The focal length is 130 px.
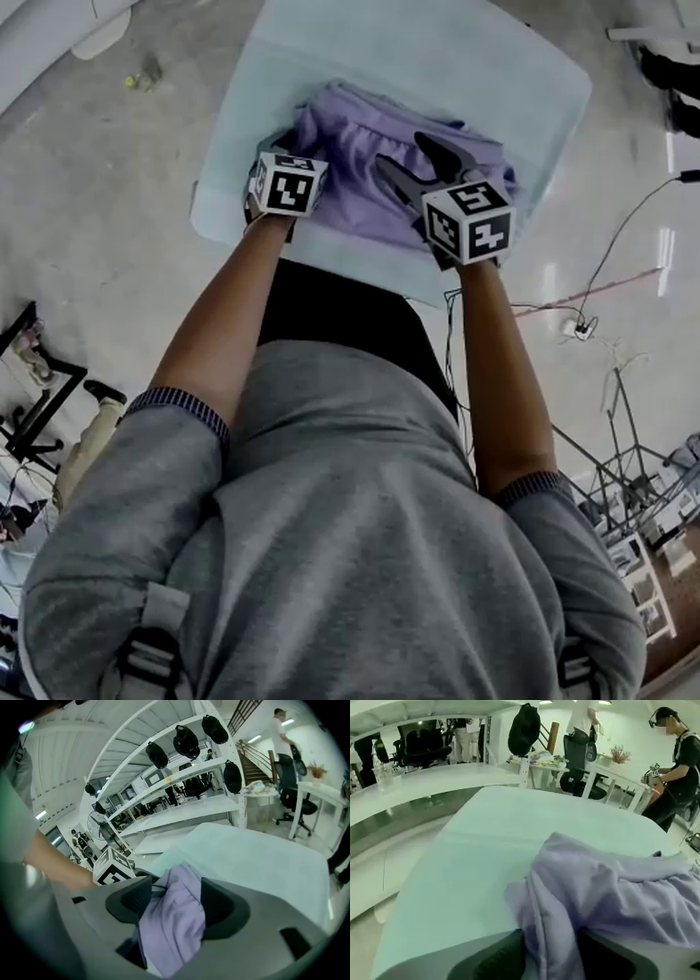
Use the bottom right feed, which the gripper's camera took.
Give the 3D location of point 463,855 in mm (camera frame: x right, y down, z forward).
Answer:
(-77, 17, 164)

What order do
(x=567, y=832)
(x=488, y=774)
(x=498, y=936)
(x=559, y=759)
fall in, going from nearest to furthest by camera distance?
(x=498, y=936) < (x=567, y=832) < (x=488, y=774) < (x=559, y=759)

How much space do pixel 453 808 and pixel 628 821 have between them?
137.2 cm

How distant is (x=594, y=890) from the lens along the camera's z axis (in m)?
0.088

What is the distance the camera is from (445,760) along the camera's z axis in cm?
161.1

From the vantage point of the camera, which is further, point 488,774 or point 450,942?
point 488,774

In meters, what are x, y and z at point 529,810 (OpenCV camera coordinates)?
(0.008, -0.060, 0.281)

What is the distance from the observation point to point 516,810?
276mm

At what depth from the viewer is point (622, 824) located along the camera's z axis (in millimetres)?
298

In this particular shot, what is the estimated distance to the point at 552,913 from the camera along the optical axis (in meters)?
0.080

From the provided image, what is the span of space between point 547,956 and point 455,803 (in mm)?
1434

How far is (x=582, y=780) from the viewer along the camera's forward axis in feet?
5.025

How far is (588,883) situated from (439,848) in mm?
183

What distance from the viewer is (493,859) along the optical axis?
0.537ft

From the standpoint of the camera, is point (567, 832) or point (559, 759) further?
point (559, 759)

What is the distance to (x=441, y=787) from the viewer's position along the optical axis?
598 mm

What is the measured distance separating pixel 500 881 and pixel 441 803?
1336 millimetres

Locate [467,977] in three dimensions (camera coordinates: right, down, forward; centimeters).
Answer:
(-2.6, 5.1, 3.5)

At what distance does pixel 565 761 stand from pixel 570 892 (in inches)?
44.55

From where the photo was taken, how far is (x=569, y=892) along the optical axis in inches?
3.54

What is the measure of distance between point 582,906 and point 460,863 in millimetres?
138

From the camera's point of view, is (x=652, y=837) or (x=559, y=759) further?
(x=559, y=759)

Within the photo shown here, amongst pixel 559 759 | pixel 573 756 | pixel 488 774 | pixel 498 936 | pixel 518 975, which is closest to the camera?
pixel 518 975
